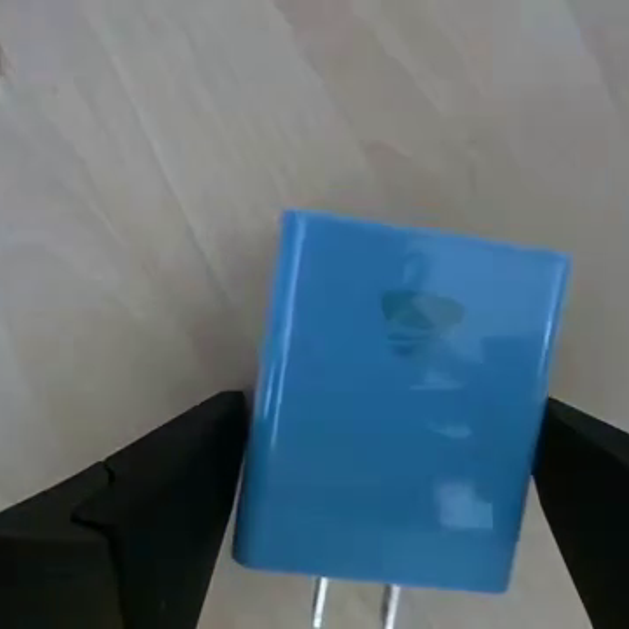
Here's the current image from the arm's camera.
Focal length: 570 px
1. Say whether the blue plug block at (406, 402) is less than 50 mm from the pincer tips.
yes
